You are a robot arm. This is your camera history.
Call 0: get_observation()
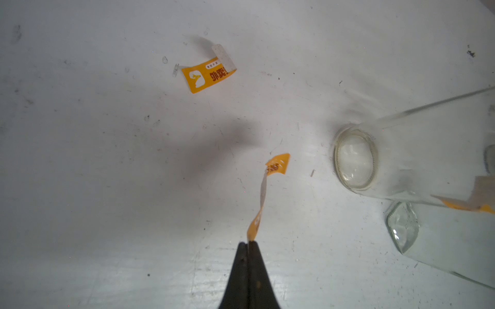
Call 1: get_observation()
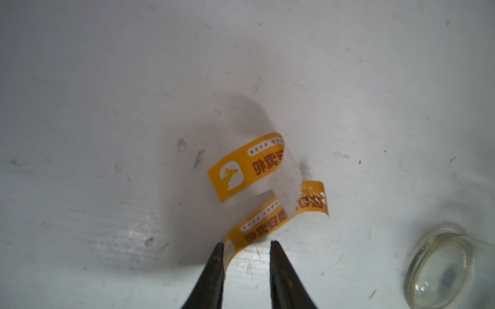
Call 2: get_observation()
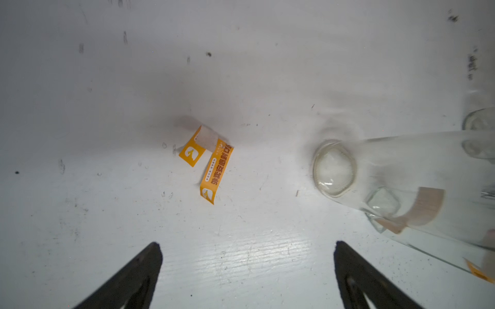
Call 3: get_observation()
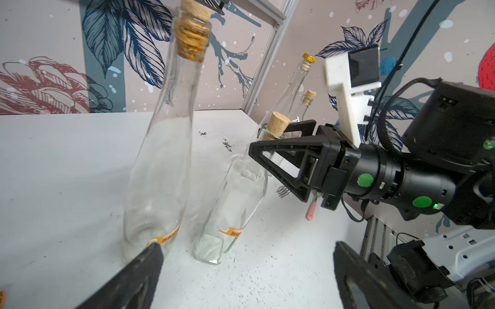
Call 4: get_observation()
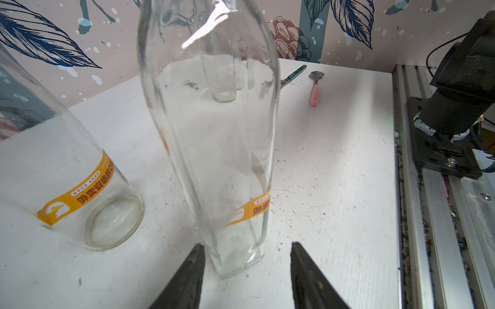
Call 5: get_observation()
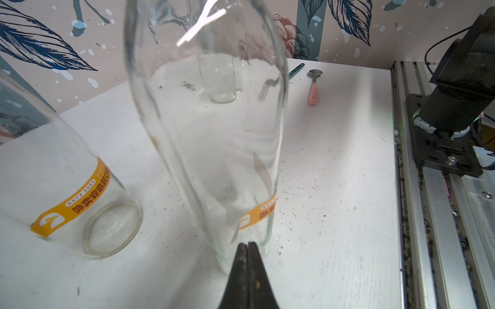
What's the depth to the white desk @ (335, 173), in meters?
0.262

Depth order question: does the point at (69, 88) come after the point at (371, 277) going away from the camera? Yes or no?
Yes

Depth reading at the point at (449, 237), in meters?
0.195

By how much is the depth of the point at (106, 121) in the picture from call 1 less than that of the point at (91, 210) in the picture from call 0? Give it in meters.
0.043

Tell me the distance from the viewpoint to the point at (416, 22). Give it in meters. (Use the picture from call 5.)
0.445

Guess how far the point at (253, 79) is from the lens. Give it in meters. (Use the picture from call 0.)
0.169

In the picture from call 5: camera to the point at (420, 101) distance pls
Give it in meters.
0.358

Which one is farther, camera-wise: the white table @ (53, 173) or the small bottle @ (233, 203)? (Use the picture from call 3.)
white table

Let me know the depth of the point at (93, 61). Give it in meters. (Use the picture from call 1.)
0.071

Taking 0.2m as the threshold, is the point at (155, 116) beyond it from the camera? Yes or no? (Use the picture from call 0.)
No

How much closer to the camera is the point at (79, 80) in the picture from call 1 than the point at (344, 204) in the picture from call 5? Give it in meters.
0.158

